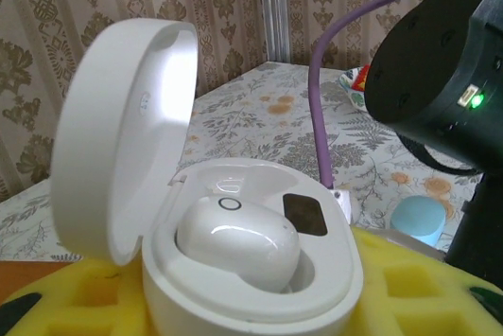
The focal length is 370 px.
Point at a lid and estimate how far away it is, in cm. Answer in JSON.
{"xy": [121, 137], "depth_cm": 4.5}
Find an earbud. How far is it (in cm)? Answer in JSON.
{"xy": [230, 234], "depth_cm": 5.8}
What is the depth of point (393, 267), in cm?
6.8
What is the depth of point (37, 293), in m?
0.061
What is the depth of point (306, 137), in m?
0.531
